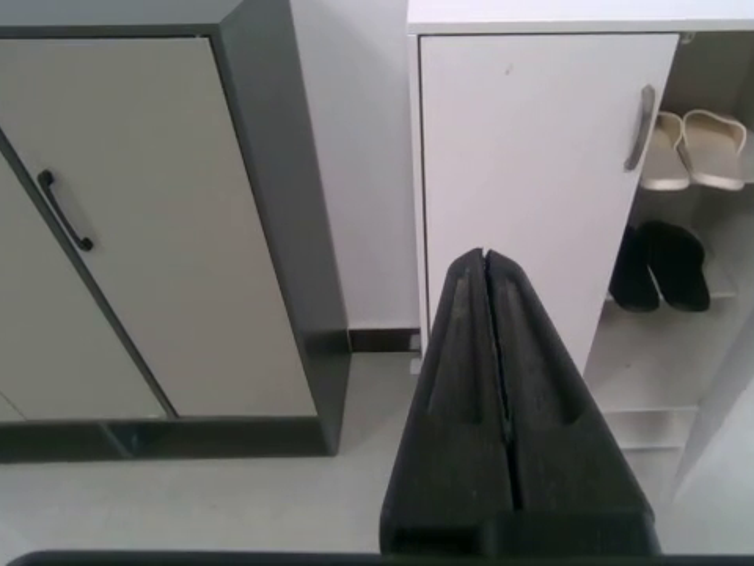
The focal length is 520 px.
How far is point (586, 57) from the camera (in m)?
0.481
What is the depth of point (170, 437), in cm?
91.8
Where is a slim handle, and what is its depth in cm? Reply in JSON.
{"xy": [649, 88], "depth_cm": 49.9}
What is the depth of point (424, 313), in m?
0.697
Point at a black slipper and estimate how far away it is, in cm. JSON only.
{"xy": [676, 253], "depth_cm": 81.5}
